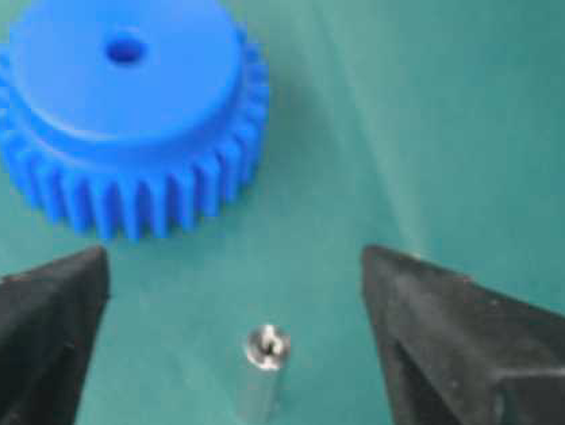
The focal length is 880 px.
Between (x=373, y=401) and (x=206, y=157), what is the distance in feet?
0.296

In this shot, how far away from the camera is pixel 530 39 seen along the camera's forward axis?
0.349m

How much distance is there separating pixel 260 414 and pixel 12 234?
0.105 m

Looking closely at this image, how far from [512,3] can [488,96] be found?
0.051 metres

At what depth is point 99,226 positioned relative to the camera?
28.6 cm

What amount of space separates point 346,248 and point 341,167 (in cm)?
3.4

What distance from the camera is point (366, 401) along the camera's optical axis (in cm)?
26.8

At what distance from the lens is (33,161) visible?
0.879 ft

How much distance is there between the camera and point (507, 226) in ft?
0.992

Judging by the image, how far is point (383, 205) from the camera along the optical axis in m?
0.306

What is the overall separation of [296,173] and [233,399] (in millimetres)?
87

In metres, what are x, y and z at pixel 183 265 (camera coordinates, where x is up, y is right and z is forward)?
(-0.018, -0.033, 0.293)

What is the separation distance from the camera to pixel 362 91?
0.333 meters

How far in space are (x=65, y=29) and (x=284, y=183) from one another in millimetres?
92

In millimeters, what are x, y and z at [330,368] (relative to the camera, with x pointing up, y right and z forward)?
(-49, 15, 274)

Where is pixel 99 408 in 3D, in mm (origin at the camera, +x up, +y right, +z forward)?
(-60, -56, 267)

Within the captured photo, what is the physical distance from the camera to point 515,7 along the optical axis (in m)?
0.357

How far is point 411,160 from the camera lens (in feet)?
1.038
